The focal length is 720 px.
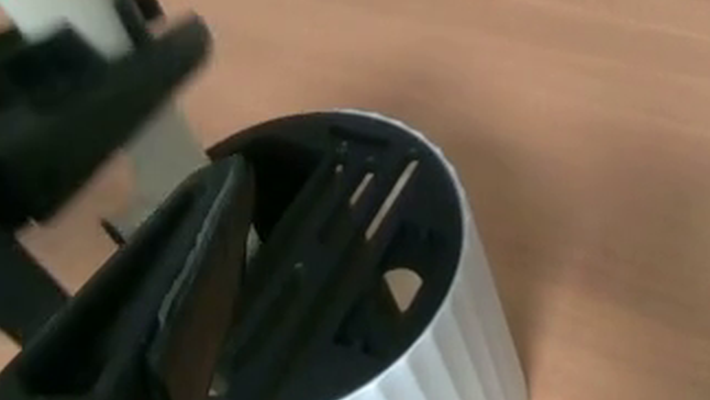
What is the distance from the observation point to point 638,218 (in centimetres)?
50.2

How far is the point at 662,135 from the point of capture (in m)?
0.542

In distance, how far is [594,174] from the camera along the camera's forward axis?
536mm

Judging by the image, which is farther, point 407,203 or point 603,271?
point 603,271

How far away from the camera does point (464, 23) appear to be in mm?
697

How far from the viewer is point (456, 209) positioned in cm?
29.0

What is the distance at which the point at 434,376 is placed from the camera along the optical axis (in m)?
0.274

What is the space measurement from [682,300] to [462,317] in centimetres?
24.7

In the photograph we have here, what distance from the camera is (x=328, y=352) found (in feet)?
0.880

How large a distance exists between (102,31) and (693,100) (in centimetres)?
47.5

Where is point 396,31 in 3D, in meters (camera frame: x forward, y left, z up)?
(0.714, -0.042, 0.166)

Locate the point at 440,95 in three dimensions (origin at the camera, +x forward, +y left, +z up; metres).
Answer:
(0.639, -0.076, 0.093)

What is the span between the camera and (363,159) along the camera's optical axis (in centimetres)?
32.2

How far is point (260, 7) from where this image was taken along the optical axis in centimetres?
80.3

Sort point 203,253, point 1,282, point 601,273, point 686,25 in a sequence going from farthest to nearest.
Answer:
point 686,25, point 601,273, point 1,282, point 203,253

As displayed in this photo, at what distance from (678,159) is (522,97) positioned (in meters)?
0.146

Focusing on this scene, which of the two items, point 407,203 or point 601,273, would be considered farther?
point 601,273

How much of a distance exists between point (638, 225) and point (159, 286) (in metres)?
0.465

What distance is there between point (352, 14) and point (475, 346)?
1.699 ft

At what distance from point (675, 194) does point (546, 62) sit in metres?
0.185

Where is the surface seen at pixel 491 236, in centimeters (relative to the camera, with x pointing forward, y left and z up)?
(52.7, -10.0, -2.7)

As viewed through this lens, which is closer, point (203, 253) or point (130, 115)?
point (203, 253)

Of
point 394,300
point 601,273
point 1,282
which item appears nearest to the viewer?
point 1,282
